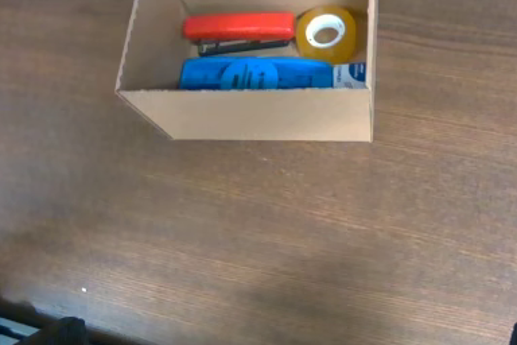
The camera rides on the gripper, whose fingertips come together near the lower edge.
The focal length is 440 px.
[request] would 70 cm of forward travel leave the gripper short of the close tape roll seen at (x=326, y=33)
[reply] No.
[request] Does reaching the close tape roll seen at (x=326, y=33) mean moving the hand left or right? Reply in plain English.
[reply] I'd say right.
[request] The close tape roll seen at (x=326, y=33) relative to the end effector axis, up/down, as seen from the wrist camera? Reply in plain English.
[reply] You need 2.4 cm up.
